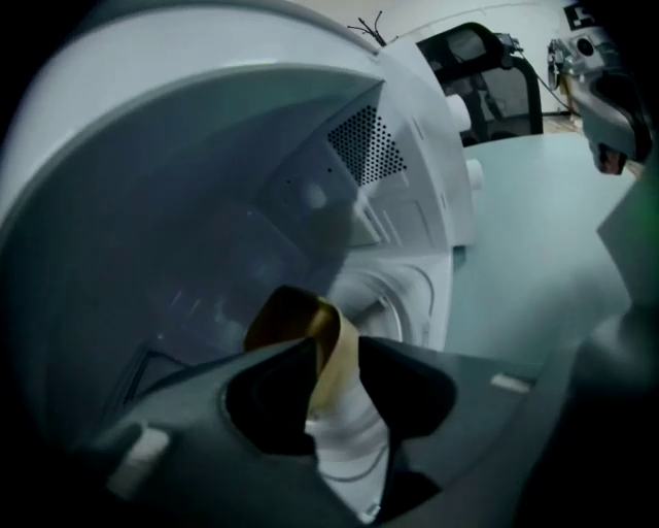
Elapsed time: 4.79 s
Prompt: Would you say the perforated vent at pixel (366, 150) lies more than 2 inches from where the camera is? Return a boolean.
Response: true

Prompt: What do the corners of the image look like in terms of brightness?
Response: Very dark, almost black

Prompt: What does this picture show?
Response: A wrist-camera view shows a gripper holding a tan and white object at the opening of a white microwave on a pale table, with a black chair and another robot arm in the background.

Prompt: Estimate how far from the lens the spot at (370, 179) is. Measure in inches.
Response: 5.3

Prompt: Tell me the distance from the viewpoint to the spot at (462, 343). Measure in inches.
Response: 5.0

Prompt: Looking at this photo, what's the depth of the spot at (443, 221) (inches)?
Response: 5.3

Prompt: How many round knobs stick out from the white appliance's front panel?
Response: Two round knobs stick out from it.

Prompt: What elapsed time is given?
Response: The elapsed time given is 4.79 s.

